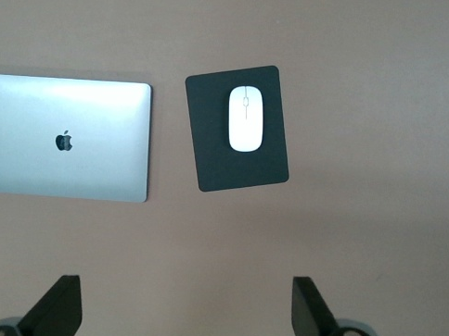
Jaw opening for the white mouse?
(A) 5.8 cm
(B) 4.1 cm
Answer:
(A) 5.8 cm
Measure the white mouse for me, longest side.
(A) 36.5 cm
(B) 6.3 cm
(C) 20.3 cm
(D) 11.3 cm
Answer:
(D) 11.3 cm
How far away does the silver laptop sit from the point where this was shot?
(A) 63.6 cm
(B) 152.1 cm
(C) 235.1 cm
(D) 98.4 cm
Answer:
(A) 63.6 cm
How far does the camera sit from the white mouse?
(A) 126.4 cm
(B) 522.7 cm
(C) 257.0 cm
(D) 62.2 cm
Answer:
(D) 62.2 cm
